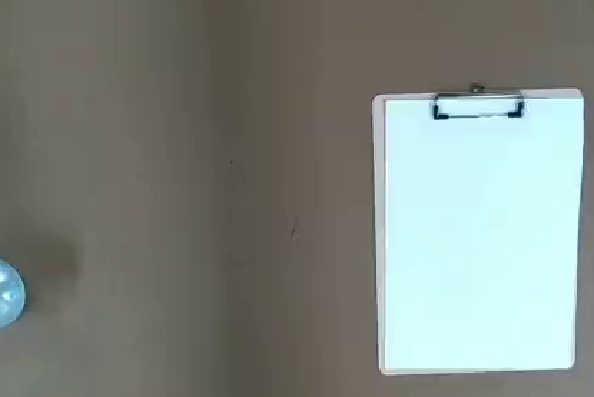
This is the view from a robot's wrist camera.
width of the clipboard: 223 mm
real length of the clipboard: 313 mm
the clipboard distance to camera: 597 mm
